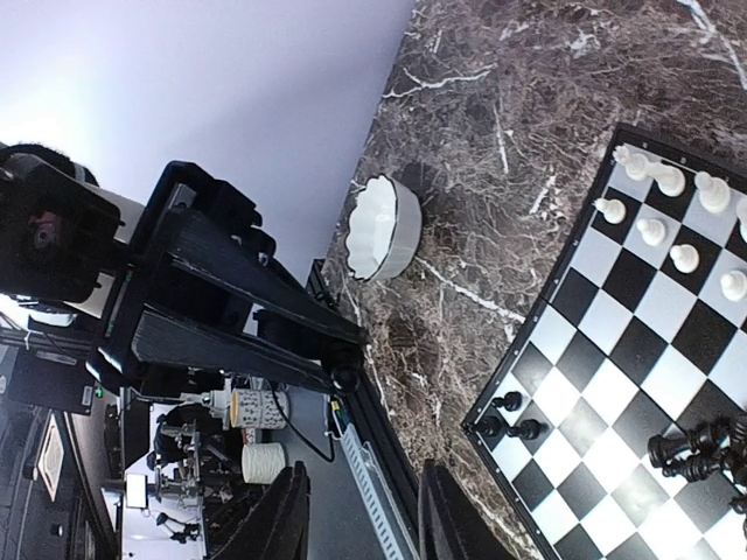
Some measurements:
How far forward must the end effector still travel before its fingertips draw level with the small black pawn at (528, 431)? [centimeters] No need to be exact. 13 cm along the approach axis.
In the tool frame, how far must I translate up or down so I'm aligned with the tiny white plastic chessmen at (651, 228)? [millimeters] The gripper should go 33 mm up.
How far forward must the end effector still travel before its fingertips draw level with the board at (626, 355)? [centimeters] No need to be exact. 11 cm along the approach axis.
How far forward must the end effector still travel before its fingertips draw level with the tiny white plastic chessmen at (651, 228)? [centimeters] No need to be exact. 12 cm along the approach axis.
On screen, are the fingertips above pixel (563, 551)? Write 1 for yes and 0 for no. 1.
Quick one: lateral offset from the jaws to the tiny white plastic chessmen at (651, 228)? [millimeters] Maybe 167 mm right.
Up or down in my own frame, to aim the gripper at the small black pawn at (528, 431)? The gripper should go down.
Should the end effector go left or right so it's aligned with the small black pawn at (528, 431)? Right.
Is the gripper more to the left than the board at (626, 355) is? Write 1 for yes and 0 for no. 1
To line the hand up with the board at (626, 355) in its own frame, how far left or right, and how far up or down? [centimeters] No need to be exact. You'd move 16 cm right and 4 cm down.
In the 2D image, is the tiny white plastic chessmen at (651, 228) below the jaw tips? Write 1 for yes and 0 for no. 0.
